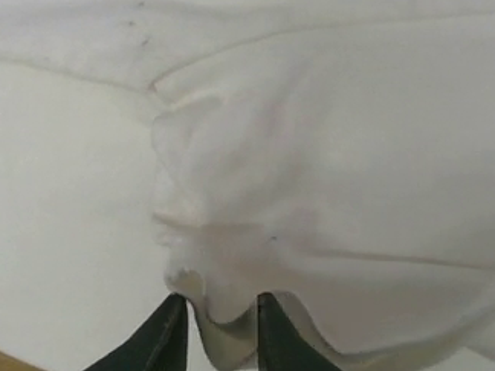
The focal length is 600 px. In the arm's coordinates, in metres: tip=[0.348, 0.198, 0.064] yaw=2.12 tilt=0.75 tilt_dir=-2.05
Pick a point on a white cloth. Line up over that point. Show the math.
White cloth: pixel (431, 80)
Spot straight below the gripper: (272, 269)
Error right in the picture: about 0.042 m
Error up in the picture: about 0.054 m
Picture right, in the arm's axes = (cos(yaw), sin(yaw)) = (cos(2.12), sin(2.12)) = (-0.522, 0.853)
Picture up, in the arm's axes = (-sin(yaw), cos(yaw)) = (-0.853, -0.522)
Move = error right * picture right + error up * picture up = 0.042 * (-0.522, 0.853) + 0.054 * (-0.853, -0.522) = (-0.068, 0.008) m
New position = tip + move = (0.348, 0.198) + (-0.068, 0.008) = (0.280, 0.206) m
Length of the move = sqrt((-0.068)^2 + 0.008^2) = 0.068 m
Lined up to begin with (within 0.02 m)? 0.068 >= 0.02, so no
